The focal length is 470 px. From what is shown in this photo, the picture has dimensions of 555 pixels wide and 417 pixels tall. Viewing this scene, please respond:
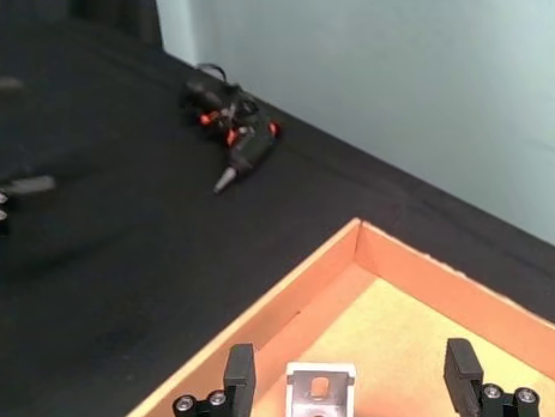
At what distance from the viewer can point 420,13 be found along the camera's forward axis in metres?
0.648

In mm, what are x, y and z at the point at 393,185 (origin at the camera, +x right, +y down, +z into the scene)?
(109, -22, 434)

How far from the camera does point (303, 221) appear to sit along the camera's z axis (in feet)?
1.290

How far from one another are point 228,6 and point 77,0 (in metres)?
0.280

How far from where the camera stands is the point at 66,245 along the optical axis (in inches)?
14.02

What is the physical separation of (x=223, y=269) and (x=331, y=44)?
1.815 feet

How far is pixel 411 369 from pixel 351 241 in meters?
0.095

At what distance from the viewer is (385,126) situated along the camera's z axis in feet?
2.561

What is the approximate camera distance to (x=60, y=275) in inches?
13.15

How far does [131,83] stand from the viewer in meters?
0.558

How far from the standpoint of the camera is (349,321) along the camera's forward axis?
1.030 ft

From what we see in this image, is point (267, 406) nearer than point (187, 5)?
Yes

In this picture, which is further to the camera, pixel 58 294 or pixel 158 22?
pixel 158 22

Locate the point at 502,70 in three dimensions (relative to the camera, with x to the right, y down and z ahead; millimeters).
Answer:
(300, -184, 601)

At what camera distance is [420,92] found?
2.309 ft

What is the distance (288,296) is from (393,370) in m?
0.079

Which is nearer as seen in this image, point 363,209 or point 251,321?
point 251,321

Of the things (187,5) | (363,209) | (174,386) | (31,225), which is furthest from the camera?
(187,5)

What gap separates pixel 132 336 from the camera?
0.985ft

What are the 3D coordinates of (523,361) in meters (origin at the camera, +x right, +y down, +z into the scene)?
(0.159, 0.099, 0.294)

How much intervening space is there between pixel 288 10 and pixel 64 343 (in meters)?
0.685

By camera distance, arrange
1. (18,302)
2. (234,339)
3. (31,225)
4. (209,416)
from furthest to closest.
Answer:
(31,225) > (18,302) > (234,339) > (209,416)

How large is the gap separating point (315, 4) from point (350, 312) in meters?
0.604
